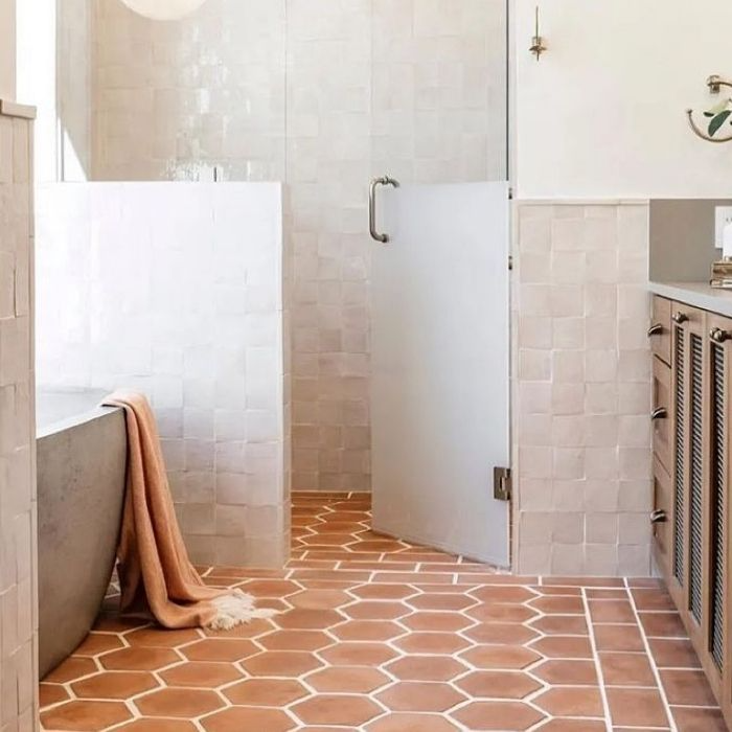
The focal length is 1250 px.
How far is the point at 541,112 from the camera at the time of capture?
12.5ft

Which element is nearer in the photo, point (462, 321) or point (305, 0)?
point (462, 321)

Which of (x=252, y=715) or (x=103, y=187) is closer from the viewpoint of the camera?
(x=252, y=715)

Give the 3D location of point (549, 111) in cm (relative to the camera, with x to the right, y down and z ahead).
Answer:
(56, -78, 381)

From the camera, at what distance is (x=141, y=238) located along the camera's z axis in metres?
3.92

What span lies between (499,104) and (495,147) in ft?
0.59

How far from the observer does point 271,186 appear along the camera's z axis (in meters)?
3.88

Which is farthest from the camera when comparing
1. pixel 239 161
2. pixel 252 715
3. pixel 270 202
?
pixel 239 161

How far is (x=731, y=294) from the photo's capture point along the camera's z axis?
274cm

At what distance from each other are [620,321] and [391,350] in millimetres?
914

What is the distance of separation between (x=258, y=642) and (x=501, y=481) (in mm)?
1110

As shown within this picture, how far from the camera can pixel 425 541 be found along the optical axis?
4.26 meters

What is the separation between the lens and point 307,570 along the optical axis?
12.9 ft

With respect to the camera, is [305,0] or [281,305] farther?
[305,0]

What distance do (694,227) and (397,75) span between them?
1723 mm

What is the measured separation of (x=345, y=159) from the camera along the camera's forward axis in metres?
5.16

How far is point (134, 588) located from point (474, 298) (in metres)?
1.43

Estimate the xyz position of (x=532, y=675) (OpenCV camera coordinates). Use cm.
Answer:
(39, 73, 294)

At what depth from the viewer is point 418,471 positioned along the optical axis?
4.29 meters

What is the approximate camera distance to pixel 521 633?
129 inches

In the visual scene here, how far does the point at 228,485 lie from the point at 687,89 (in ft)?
6.13

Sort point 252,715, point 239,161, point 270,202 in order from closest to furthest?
point 252,715 < point 270,202 < point 239,161

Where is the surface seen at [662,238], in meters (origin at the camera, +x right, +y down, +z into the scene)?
(0.90, -0.38, 3.77)
